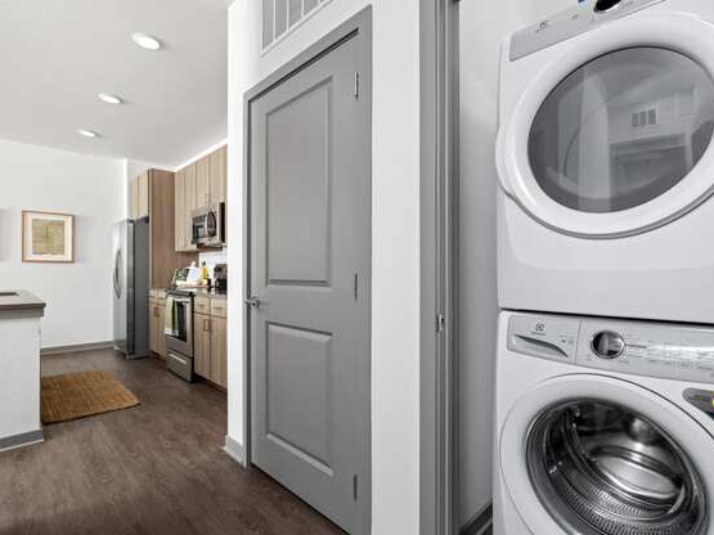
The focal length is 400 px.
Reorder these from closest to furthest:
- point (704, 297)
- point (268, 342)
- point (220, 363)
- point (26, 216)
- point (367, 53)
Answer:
point (704, 297)
point (367, 53)
point (268, 342)
point (220, 363)
point (26, 216)

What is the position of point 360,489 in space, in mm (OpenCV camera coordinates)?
(15, 849, 1524)

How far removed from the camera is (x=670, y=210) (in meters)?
0.83

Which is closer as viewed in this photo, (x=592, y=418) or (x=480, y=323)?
(x=592, y=418)

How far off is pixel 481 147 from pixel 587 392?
1.03 meters

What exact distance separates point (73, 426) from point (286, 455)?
1806mm

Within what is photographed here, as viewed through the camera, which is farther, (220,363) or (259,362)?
(220,363)

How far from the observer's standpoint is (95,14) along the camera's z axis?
7.89 feet

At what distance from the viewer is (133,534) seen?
161 centimetres

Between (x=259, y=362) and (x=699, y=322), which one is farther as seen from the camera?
(x=259, y=362)

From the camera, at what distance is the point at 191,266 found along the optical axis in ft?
16.1

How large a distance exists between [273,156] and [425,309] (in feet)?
3.97

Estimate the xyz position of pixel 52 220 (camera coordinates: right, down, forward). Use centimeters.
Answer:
(-389, -60, 510)

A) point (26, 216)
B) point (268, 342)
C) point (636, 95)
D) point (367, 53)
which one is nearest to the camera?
point (636, 95)

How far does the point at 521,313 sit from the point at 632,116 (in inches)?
21.7

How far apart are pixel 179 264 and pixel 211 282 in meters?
1.02

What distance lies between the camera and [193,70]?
3051 mm

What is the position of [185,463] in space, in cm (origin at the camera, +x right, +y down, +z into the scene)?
(-94, 107, 219)

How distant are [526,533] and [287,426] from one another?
1.20 metres

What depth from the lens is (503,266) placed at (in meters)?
1.12

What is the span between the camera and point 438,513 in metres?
1.25

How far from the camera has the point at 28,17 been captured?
245 centimetres

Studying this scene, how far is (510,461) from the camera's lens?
3.41 ft
